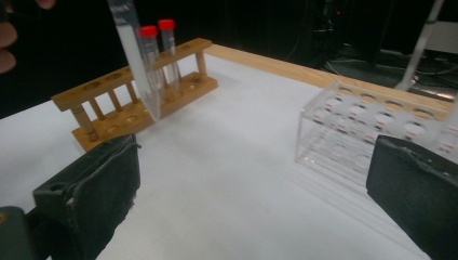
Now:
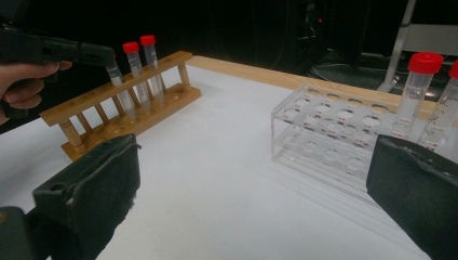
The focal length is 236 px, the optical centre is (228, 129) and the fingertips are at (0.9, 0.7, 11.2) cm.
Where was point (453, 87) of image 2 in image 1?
out of view
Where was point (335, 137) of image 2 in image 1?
[368, 141]
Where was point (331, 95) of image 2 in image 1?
[365, 96]
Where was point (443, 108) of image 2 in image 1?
out of view
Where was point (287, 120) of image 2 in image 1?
[317, 120]
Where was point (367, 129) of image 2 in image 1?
[410, 135]
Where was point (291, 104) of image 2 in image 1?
[321, 103]
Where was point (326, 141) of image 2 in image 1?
[357, 145]
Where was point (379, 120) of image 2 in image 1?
[422, 127]
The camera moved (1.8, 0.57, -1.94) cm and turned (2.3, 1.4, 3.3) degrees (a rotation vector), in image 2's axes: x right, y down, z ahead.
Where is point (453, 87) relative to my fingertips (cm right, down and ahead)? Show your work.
In image 1: out of view, so can't triangulate
Depth by eye: about 18.4 cm
Right of the camera: about 17.7 cm
Down from the camera: about -3.3 cm
Offset = (right, down, depth) - fingertips = (17.7, -3.3, 18.4) - (0.9, 0.7, 11.2) = (16.8, -4.0, 7.2) cm
Between the fingers? no
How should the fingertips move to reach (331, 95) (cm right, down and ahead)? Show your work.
In image 1: (365, 96)
Lens distortion: small
Corrected for the turn = (365, 96) rotated by (-2.3, -1.4, -3.3) degrees = (355, 98)
Disparity in x = 355 - 331 = 24 px
Pixels from centre = 355 - 228 = 127 px
Depth = (focal length * move right - pixels from centre * move ahead) / disparity = (236 * 1.8 - 127 * (-1.94)) / 24 = (424.8 - (-246.38)) / 24 = 671.18 / 24 = 28.0 cm
Right of the camera = (x - centre x) * depth / focal length = (331 - 228) * 28.0 / 236 = 12.2 cm
Down from the camera = (y - centre y) * depth / focal length = (95 - 129) * 28.0 / 236 = -4.0 cm
Offset = (right, down, depth) - fingertips = (12.2, -4.0, 28.0) - (0.9, 0.7, 11.2) = (11.3, -4.7, 16.8) cm
Between the fingers? no
